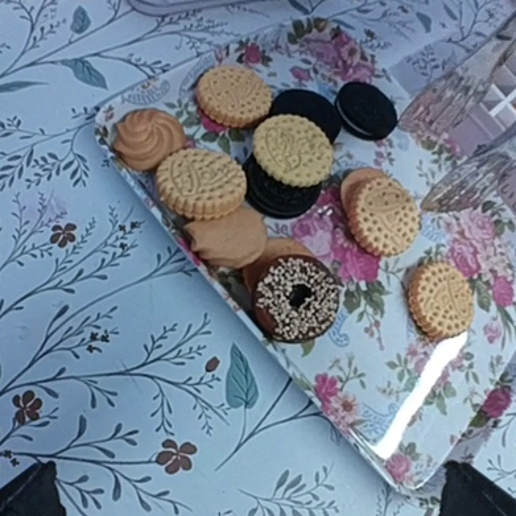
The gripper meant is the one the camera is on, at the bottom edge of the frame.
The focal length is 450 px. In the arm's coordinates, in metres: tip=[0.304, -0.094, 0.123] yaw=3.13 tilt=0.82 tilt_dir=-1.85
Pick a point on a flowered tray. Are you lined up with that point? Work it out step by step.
Flowered tray: pixel (404, 395)
Going straight down, the gripper lands at: (185, 455)
Error right in the image ≈ 0.123 m
Error up in the image ≈ 0.027 m
Image right, in the arm's axes = (cos(yaw), sin(yaw)) = (cos(3.13), sin(3.13)) = (-1.000, 0.012)
Image up, in the arm's axes = (-sin(yaw), cos(yaw)) = (-0.012, -1.000)
Move = error right × image right + error up × image up = 0.123 × (-1.000, 0.012) + 0.027 × (-0.012, -1.000) = (-0.123, -0.026) m
New position = tip + move = (0.304, -0.094) + (-0.123, -0.026) = (0.181, -0.120) m
Length of the move = √((-0.123)² + (-0.026)²) = 0.126 m
Lined up (within 0.02 m)? 0.126 ≥ 0.02, so no
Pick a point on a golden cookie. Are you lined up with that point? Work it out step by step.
Golden cookie: pixel (202, 184)
Going straight down, the gripper lands at: (185, 455)
Error right in the image ≈ 0.001 m
Error up in the image ≈ 0.133 m
Image right, in the arm's axes = (cos(yaw), sin(yaw)) = (cos(3.13), sin(3.13)) = (-1.000, 0.012)
Image up, in the arm's axes = (-sin(yaw), cos(yaw)) = (-0.012, -1.000)
Move = error right × image right + error up × image up = 0.001 × (-1.000, 0.012) + 0.133 × (-0.012, -1.000) = (-0.003, -0.133) m
New position = tip + move = (0.304, -0.094) + (-0.003, -0.133) = (0.301, -0.227) m
Length of the move = √((-0.003)² + (-0.133)²) = 0.133 m
Lined up (within 0.02 m)? 0.133 ≥ 0.02, so no
